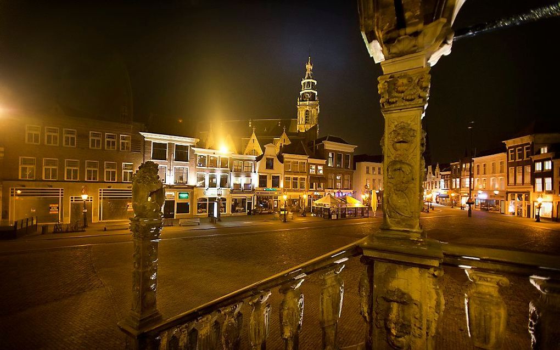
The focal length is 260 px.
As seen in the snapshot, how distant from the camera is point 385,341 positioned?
7.72 ft

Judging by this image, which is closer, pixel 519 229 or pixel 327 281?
pixel 327 281

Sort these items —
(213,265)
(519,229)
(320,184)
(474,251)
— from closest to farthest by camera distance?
(474,251) → (213,265) → (519,229) → (320,184)

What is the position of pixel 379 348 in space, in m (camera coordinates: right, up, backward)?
(0.91, -1.59, -2.37)

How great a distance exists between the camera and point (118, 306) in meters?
7.16

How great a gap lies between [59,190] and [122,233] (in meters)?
9.83

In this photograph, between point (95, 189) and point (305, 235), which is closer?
point (305, 235)

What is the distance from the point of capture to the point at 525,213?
33.2 m

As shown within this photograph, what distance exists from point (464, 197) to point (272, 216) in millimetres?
41906

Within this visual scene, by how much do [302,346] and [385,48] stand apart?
5.37 metres

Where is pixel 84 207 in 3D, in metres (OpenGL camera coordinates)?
(-15.59, -2.61, -20.58)

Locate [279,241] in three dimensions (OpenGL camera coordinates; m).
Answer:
(-0.05, -4.15, -16.02)

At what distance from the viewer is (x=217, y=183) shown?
3131cm

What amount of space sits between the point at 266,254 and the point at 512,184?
40411 millimetres

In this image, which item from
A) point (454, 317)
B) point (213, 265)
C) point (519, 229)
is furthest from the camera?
point (519, 229)

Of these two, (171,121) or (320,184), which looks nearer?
(171,121)

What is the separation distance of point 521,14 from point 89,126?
30475 millimetres

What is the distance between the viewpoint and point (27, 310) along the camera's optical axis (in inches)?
274

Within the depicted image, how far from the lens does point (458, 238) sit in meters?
17.0

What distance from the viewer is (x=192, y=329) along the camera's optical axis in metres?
2.98

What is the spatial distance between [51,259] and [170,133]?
69.6ft

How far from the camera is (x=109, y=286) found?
865 centimetres

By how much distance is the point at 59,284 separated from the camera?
871 centimetres
